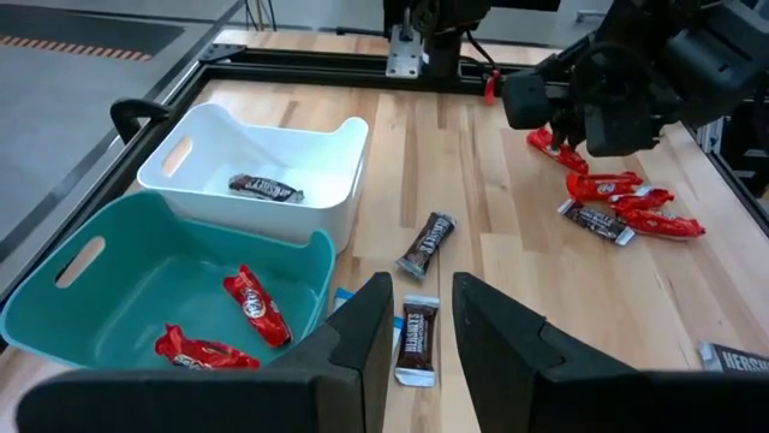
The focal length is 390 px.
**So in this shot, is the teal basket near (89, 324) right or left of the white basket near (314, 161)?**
Left

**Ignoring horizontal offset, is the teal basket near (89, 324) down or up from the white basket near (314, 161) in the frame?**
Down

